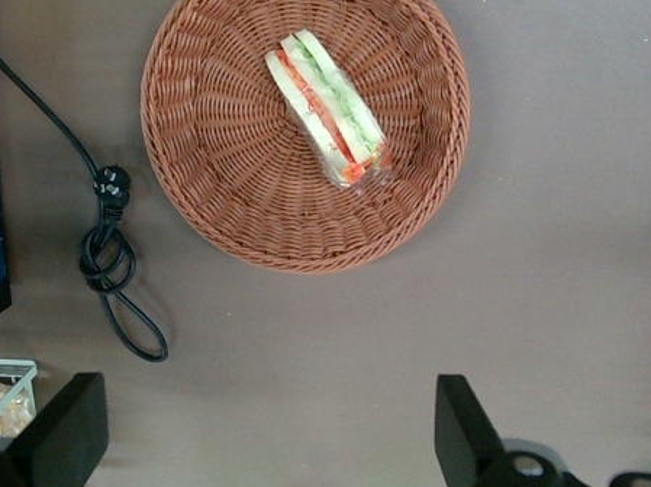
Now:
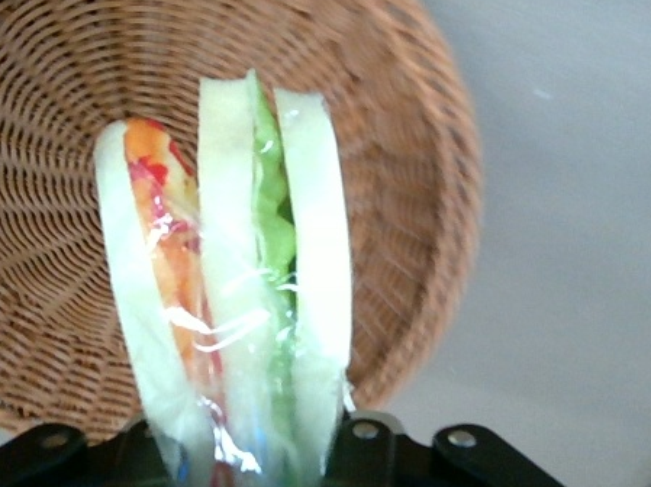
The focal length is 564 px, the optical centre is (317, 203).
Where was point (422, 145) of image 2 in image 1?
[423, 37]
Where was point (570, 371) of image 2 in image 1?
[572, 157]
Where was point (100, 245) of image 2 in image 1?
[283, 155]
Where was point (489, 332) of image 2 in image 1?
[512, 146]
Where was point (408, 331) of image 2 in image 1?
[451, 133]
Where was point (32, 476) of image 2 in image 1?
on the gripper
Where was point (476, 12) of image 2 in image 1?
out of view
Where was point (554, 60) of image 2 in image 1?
out of view
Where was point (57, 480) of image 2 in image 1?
on the gripper
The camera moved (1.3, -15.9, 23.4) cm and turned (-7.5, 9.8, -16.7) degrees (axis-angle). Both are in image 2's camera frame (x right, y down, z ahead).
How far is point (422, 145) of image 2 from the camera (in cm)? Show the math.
Same point in image 1: (423, 37)
Lens distortion: small
Without the rotation = (423, 37) rotated by (7.5, -9.8, 16.7) degrees = (384, -16)
Shift in y = -16 - 145 = -161 px
Pixels from centre = -16 - 203 = -219 px
Depth = (focal length × move down - pixels from centre × move ahead) / shift = (564 × (-15.9) - (-219) × 23.4) / (-161) = (-8967.6 - (-5124.6)) / (-161) = -3843 / (-161) = 23.9 cm
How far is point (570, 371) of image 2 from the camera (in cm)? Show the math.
Same point in image 1: (572, 157)
Lens distortion: small
Without the rotation = (572, 157) rotated by (7.5, -9.8, 16.7) degrees = (479, 146)
Shift in y = 146 - 371 = -225 px
Pixels from centre = 146 - 203 = -57 px
Depth = (focal length × move down - pixels from centre × move ahead) / shift = (564 × (-15.9) - (-57) × 23.4) / (-225) = (-8967.6 - (-1333.8)) / (-225) = -7633.8 / (-225) = 33.9 cm
